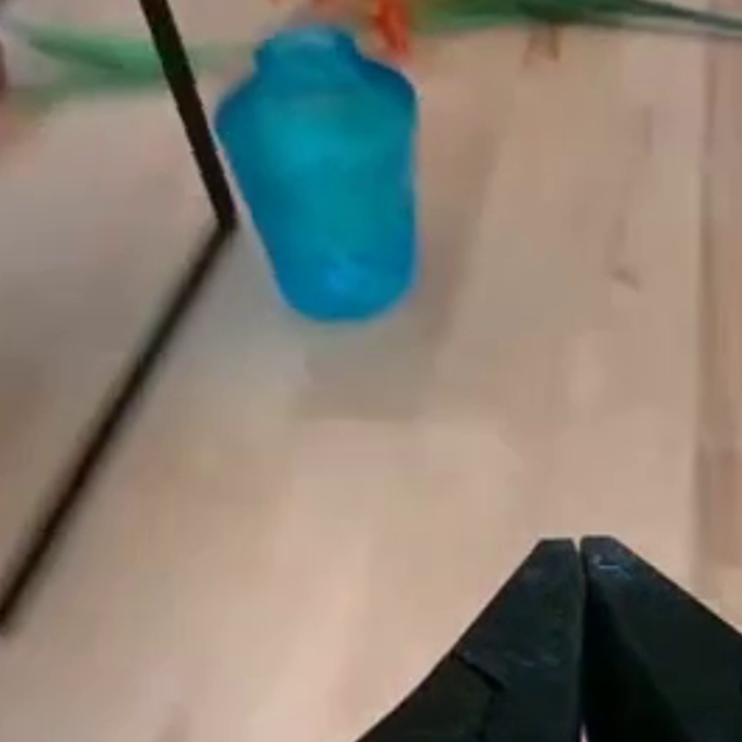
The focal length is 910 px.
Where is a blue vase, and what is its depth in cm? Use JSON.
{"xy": [320, 113], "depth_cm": 30.2}
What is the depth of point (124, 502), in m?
0.31
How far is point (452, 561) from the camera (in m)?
0.28
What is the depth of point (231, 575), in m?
0.29
